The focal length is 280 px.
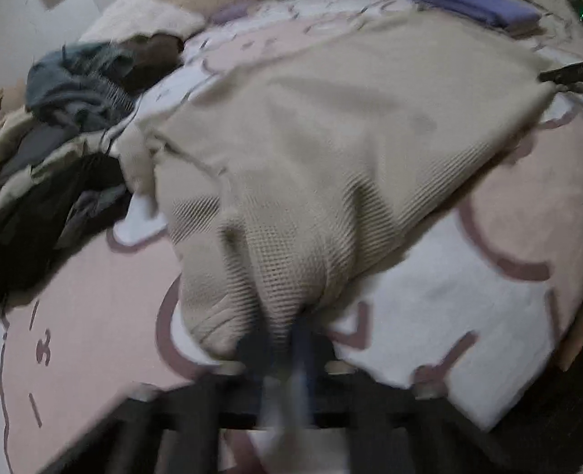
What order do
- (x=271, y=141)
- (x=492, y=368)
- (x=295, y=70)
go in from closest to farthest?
(x=492, y=368)
(x=271, y=141)
(x=295, y=70)

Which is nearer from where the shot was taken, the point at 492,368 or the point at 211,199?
the point at 492,368

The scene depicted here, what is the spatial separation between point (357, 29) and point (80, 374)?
518 mm

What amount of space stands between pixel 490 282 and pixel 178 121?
0.30 meters

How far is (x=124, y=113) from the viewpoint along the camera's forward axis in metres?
0.40

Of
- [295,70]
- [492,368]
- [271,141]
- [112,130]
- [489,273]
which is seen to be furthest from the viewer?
[112,130]

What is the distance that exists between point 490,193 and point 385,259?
87 millimetres

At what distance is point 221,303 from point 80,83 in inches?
19.04

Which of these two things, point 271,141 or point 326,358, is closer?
point 326,358

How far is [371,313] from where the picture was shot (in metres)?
0.12

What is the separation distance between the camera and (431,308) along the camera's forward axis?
0.387 feet

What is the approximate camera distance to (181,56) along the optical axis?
1.789 feet

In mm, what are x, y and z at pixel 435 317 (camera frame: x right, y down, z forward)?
(68, 37, 115)

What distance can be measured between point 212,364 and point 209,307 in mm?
30

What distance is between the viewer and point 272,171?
0.561 feet

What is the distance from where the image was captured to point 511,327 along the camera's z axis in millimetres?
100

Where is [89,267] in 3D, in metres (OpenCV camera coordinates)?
(-0.181, 0.027, 0.201)

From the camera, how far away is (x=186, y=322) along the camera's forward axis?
13.1 cm

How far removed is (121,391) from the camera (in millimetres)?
124

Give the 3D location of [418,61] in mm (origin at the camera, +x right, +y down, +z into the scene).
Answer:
(148, -201, 251)

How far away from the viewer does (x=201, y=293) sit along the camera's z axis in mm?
132

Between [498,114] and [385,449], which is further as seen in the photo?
[498,114]

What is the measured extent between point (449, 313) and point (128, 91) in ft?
2.03
